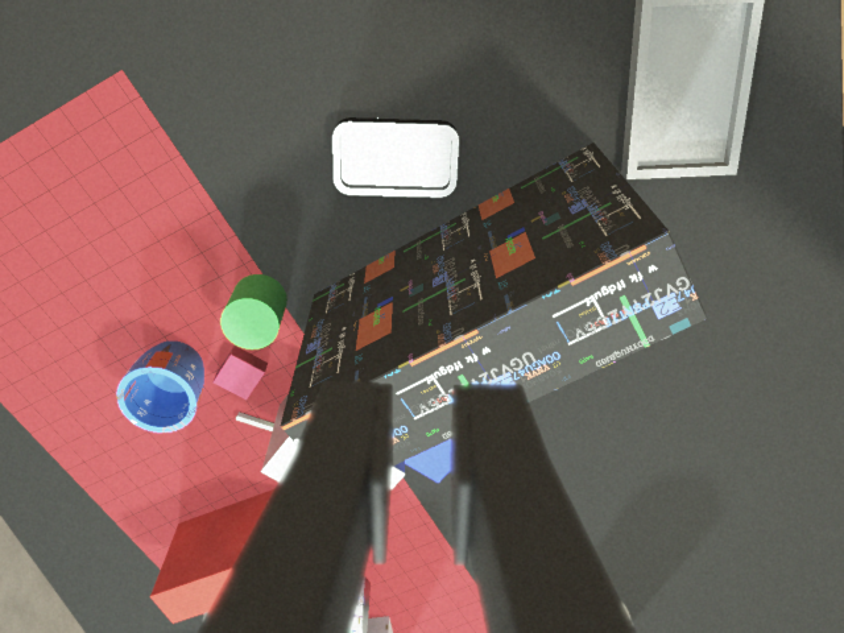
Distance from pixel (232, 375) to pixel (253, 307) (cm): 7
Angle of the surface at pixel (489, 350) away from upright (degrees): 90
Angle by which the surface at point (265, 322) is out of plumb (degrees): 90
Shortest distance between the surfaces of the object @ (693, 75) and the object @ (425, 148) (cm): 10
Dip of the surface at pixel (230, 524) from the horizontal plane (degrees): 90
